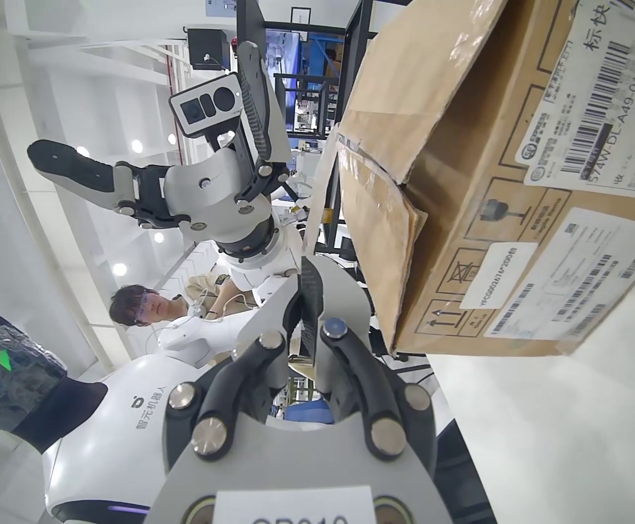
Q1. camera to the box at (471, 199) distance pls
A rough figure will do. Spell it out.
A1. Five inches.

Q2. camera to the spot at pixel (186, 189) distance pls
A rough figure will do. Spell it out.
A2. Six inches.

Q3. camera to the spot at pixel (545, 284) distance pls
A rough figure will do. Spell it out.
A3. Six inches.

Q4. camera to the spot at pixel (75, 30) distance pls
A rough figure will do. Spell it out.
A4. One hundred six inches.

